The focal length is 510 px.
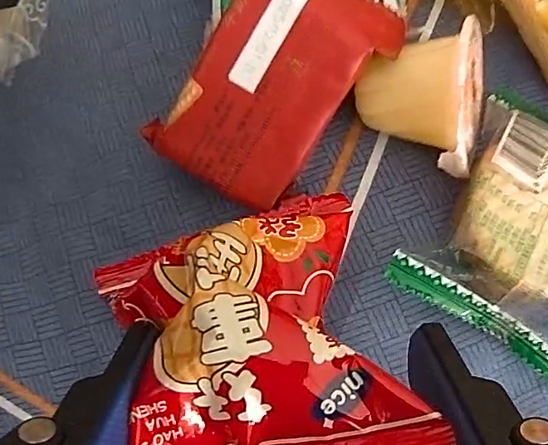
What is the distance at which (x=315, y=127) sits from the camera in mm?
139

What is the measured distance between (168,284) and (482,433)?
0.238 ft

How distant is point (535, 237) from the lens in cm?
13.4

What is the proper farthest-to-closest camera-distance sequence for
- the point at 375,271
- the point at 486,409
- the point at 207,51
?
the point at 375,271 → the point at 207,51 → the point at 486,409

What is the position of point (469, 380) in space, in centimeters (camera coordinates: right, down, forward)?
(3.7, 3.0, 8.9)

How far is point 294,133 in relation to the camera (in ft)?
0.46

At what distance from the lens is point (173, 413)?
0.09 meters

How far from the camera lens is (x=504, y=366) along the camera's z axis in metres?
0.14

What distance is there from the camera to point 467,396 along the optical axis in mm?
85

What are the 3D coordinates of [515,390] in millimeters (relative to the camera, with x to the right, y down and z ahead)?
(76, 54, 143)

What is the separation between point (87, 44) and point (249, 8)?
3.58 inches

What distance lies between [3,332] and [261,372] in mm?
118

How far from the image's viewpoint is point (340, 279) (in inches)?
6.13

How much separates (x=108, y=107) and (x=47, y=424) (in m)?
0.13

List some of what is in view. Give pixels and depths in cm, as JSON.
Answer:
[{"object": "red peanut packet", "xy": [262, 366], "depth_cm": 8.8}, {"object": "small jelly cup", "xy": [430, 97], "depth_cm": 13.7}, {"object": "red flat pack", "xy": [280, 62], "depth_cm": 13.4}, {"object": "green-edged rice cake", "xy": [527, 230], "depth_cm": 13.4}]

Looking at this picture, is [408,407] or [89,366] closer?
[408,407]

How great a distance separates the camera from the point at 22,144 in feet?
0.58

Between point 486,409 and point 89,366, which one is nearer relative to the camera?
point 486,409
